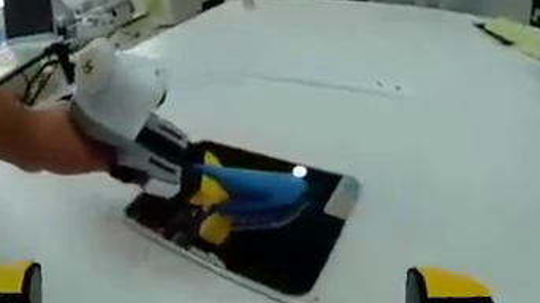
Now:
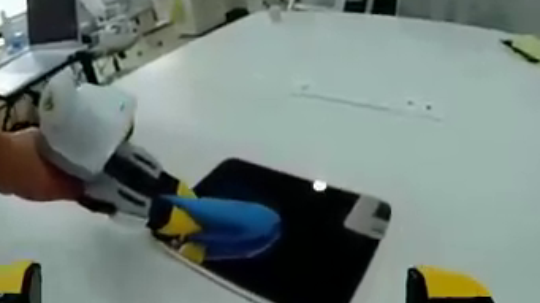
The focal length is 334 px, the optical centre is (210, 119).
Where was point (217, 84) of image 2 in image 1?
[193, 72]
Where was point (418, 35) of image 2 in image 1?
[393, 20]
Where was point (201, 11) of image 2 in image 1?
[178, 2]
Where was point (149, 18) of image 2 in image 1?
[126, 10]
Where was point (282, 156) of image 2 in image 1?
[256, 138]
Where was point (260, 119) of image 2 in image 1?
[235, 104]
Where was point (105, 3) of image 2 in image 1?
out of view
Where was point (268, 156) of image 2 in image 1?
[242, 139]
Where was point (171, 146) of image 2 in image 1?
hidden
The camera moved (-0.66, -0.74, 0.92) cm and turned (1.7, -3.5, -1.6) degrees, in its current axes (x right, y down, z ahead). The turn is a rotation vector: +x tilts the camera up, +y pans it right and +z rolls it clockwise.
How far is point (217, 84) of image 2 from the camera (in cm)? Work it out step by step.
Match in image 1: (193, 72)
Lens distortion: small
Without the rotation = (193, 72) rotated by (-1.7, 3.5, 1.6) degrees = (215, 82)
Disparity in x = 215 - 217 = -2 px, too small to triangulate
Depth by eye ≈ 69.8 cm
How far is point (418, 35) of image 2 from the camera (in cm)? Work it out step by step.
Match in image 1: (393, 20)
Lens distortion: too large to triangulate
Depth by eye ≈ 75.0 cm
